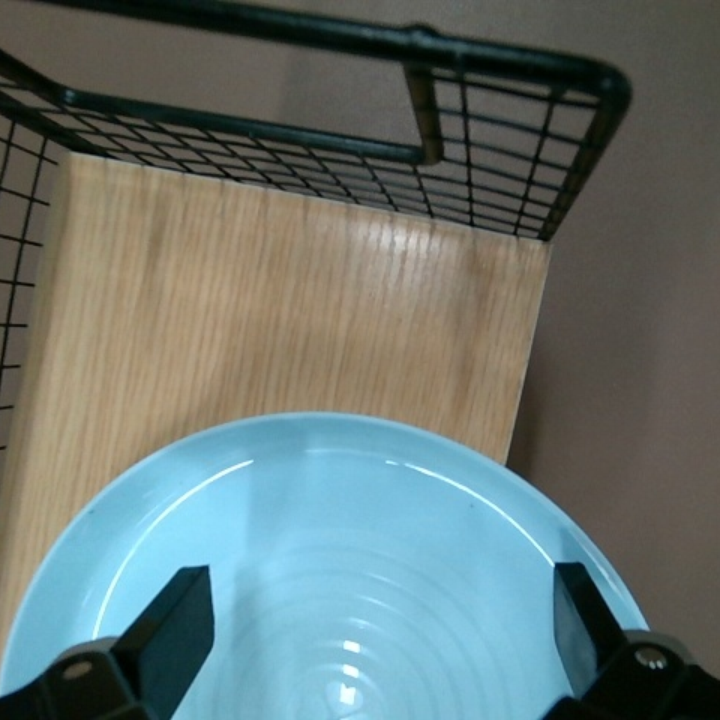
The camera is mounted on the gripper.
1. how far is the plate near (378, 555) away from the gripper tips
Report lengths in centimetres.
Something like 0.7 cm.
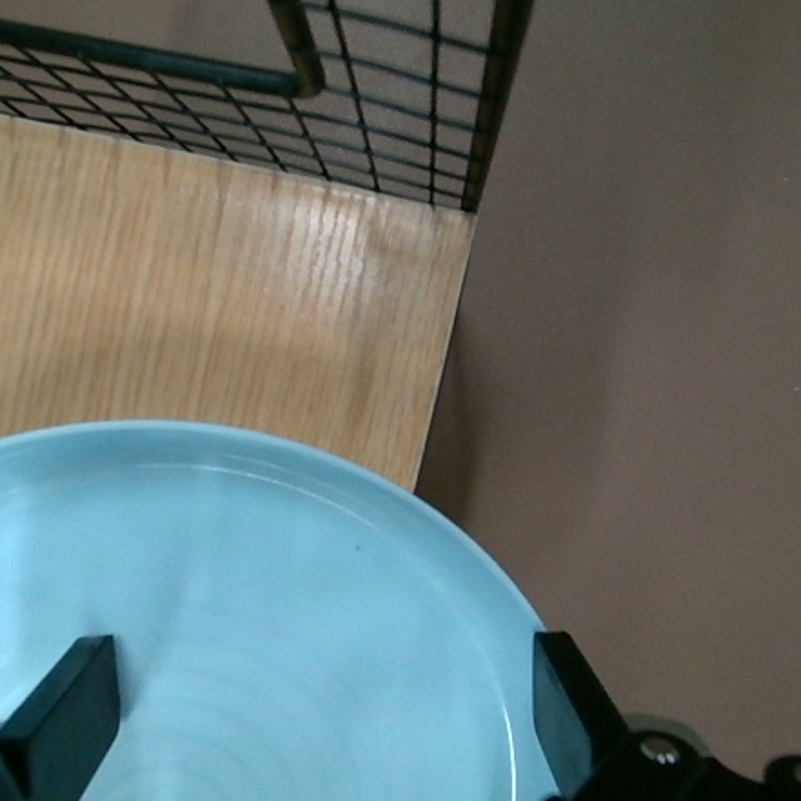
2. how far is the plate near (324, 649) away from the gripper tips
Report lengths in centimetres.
Something like 1.4 cm.
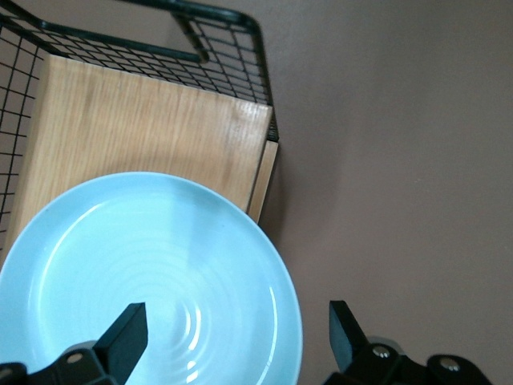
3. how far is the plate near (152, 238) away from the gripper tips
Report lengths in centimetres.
Something like 6.7 cm.
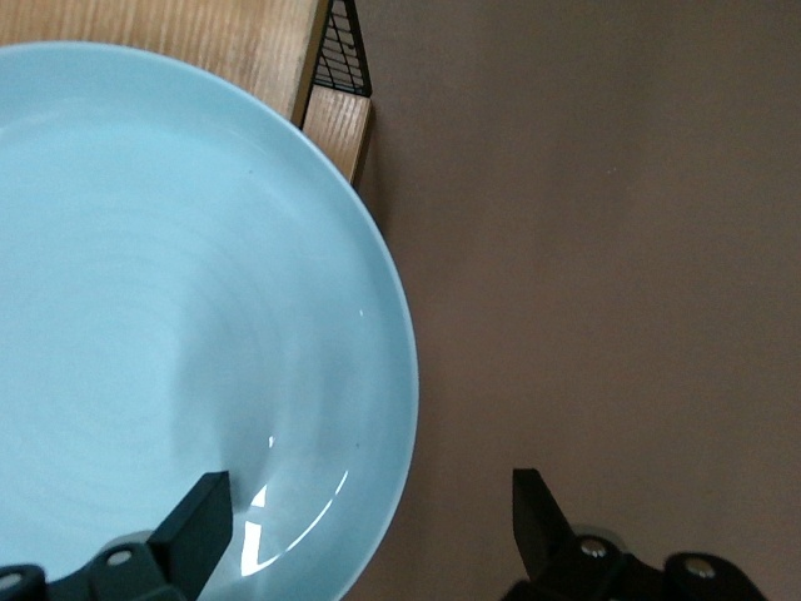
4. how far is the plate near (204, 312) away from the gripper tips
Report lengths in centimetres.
Something like 7.7 cm.
